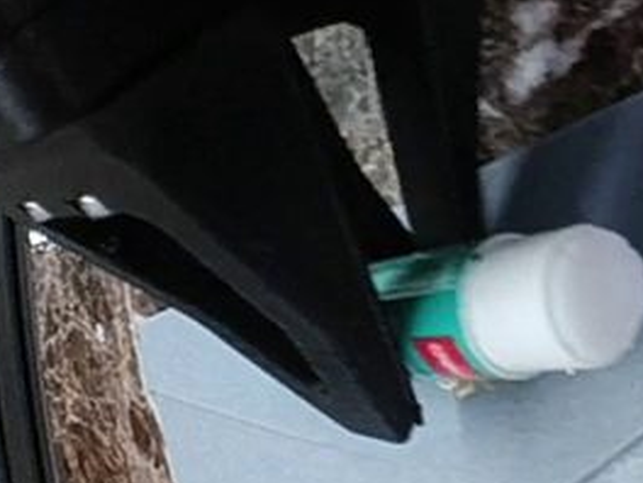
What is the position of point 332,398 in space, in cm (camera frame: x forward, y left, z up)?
(12.5, -0.1, -2.4)

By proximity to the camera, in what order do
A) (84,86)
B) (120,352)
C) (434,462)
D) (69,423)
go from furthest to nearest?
(69,423) → (120,352) → (434,462) → (84,86)

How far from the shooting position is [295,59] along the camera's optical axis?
88 mm

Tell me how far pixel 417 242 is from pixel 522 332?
0.116 ft

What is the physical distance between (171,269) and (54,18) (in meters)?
0.062

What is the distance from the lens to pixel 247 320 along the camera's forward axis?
0.417 ft

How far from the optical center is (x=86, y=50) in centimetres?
6.8

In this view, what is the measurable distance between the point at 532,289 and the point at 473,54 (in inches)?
1.41

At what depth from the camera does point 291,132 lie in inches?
3.45

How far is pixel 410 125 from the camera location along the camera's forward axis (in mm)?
114

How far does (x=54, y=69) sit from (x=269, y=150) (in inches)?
1.02

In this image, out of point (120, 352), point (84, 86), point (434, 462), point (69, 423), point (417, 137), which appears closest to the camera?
point (84, 86)

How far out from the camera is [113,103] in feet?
0.232

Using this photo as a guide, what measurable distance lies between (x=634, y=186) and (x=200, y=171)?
0.074 meters

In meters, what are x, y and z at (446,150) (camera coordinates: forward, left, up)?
(0.114, -0.017, 0.013)

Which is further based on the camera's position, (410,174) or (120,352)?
(120,352)

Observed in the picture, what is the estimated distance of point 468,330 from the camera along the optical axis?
0.340ft

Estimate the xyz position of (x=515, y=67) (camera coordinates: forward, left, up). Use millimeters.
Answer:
(140, -34, 30)

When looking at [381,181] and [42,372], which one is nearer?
[381,181]

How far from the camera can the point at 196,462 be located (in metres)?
0.204

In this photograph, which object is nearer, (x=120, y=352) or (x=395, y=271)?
(x=395, y=271)

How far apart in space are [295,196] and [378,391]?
3.9 centimetres

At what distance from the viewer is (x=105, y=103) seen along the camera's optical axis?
0.231 ft
